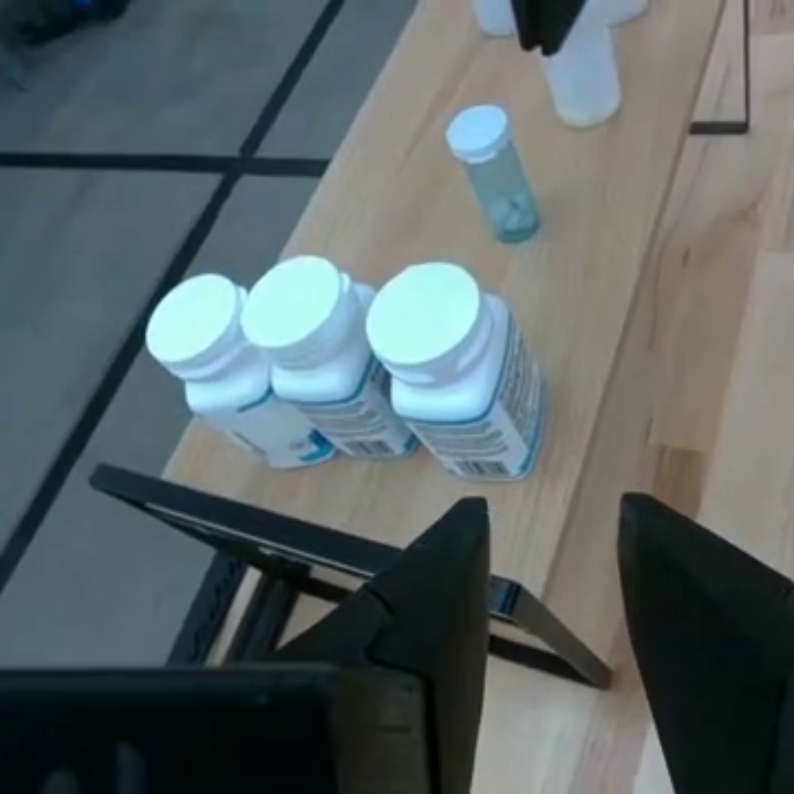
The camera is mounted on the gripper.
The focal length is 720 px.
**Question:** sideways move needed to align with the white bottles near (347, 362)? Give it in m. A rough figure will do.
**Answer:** left: 0.06

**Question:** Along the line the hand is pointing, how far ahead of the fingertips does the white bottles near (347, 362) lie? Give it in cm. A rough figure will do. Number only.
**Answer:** 15

